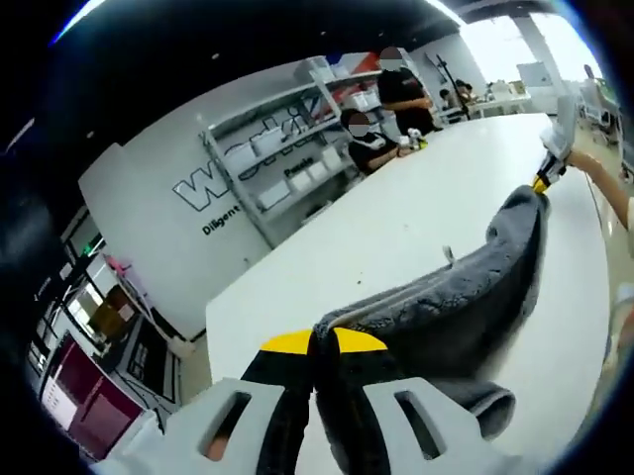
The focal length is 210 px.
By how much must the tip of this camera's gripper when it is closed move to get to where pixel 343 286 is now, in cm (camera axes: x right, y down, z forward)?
(6.1, 7.5, 40.6)

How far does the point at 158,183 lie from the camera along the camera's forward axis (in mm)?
1881

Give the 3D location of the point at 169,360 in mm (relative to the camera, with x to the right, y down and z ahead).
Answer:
(-1664, 1360, 1570)

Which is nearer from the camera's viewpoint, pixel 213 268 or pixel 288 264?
pixel 288 264

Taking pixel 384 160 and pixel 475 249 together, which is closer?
pixel 475 249

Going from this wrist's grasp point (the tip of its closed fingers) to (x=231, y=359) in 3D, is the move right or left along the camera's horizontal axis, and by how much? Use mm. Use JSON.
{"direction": "left", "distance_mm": 244}

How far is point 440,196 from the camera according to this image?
2.084ft

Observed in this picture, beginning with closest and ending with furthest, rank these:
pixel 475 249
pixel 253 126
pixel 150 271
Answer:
pixel 475 249 < pixel 150 271 < pixel 253 126

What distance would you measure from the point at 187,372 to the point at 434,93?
7.337 metres

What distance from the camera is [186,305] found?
82.85 inches

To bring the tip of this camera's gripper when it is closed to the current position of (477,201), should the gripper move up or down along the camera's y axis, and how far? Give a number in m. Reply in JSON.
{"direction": "up", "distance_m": 0.159}

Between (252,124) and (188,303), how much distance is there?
96.09 inches

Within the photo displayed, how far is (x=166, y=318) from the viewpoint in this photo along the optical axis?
1915 mm

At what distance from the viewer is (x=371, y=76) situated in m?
2.786

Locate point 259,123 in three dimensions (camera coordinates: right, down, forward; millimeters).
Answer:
(-831, -1547, 2456)

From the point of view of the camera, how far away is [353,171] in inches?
113.85

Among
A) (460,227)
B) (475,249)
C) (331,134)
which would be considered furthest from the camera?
(331,134)

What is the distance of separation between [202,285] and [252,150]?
5.634ft

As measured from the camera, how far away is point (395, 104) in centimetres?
159.1

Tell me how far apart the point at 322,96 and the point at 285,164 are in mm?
1366

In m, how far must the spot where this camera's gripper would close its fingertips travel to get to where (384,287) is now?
0.362

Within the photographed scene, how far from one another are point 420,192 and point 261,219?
1634 mm

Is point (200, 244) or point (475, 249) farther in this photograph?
point (200, 244)

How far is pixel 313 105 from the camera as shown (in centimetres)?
279.0

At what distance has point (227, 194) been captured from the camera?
7.801ft

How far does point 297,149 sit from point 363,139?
1396 millimetres

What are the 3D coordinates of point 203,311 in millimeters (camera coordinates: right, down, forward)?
(-1469, 925, 2234)
